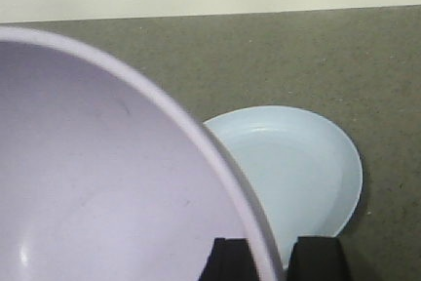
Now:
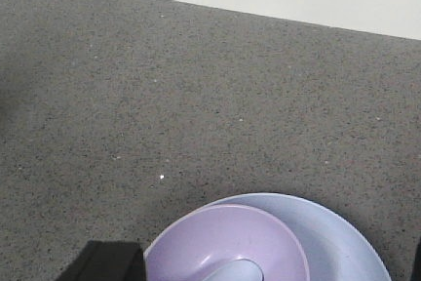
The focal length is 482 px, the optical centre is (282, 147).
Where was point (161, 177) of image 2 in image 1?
hidden
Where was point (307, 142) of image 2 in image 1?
[272, 83]
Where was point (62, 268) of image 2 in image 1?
hidden
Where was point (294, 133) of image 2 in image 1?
[262, 79]
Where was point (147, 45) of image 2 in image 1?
[133, 48]
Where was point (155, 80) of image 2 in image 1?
[144, 68]
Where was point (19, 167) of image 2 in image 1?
hidden
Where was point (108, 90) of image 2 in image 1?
hidden
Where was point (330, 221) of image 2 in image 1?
[298, 116]
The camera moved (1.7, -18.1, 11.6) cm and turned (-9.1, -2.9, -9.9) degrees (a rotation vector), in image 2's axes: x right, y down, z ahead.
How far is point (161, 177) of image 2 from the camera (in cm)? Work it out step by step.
In image 1: hidden, so can't triangulate
Depth by eye ≈ 49.8 cm
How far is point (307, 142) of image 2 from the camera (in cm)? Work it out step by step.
In image 1: (272, 83)
Lens distortion: small
With the camera's turn undone = (272, 83) rotated by (9.1, 2.9, 9.9) degrees = (315, 4)
Parallax in y = 4 − 142 = -138 px
Pixels from centre = 4 − 147 = -143 px
Depth = (focal length × move down − pixels from centre × move ahead) / parallax = (482 × (-18.1) − (-143) × 11.6) / (-138) = (-8724.2 − (-1658.8)) / (-138) = -7065.4 / (-138) = 51.2 cm
